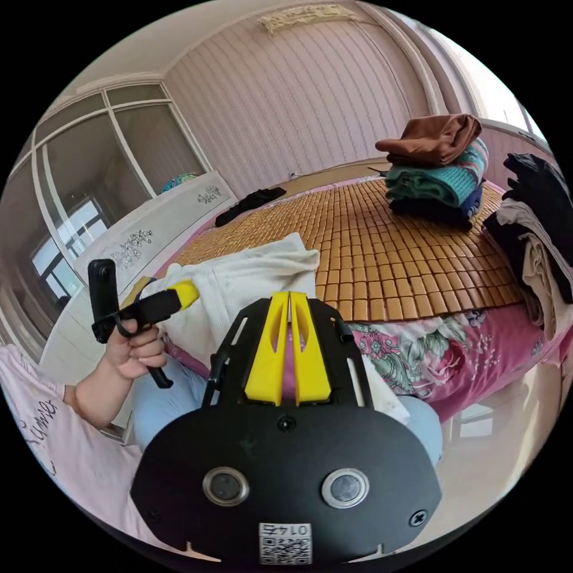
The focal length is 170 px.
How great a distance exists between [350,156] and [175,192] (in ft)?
5.56

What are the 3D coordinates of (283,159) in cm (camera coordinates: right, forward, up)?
(-4.2, 142.2, 138.5)

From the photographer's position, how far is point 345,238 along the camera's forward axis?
0.35m

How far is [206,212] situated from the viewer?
146.5 cm

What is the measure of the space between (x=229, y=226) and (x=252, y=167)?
1.12 m

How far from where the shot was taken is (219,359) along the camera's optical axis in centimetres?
7.0

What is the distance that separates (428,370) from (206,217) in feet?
6.05

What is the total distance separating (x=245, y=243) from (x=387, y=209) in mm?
490

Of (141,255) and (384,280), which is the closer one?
(384,280)

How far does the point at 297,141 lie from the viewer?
4.116ft

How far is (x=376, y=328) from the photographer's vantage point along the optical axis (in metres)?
0.19

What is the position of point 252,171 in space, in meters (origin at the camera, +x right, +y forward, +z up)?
(-0.400, 1.564, 1.364)

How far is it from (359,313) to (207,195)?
1889 mm

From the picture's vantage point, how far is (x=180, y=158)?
1.45m

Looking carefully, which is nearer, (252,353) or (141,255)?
(252,353)

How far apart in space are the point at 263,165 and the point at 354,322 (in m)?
1.95

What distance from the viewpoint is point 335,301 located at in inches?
9.58

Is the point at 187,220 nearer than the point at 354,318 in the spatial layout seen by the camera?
No

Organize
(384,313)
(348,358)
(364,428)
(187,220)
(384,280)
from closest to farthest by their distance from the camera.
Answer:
(364,428), (348,358), (384,313), (384,280), (187,220)

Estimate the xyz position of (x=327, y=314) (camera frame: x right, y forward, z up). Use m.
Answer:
(0.024, 0.096, -0.013)

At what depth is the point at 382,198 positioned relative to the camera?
44.8 centimetres

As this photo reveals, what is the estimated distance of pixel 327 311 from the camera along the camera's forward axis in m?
0.10

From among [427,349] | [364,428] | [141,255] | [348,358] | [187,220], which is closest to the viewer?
[364,428]
